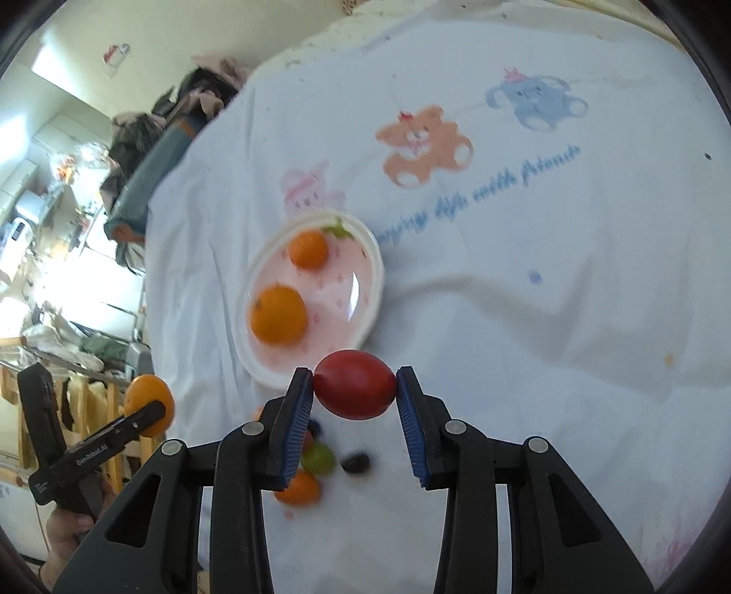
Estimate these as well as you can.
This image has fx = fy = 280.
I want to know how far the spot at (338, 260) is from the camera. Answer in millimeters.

302 mm.

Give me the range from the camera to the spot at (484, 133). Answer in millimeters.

240 mm.

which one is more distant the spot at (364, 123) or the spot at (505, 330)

The spot at (364, 123).

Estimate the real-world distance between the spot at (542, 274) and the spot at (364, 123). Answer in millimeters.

317 mm.

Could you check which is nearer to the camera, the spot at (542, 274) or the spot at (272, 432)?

The spot at (272, 432).

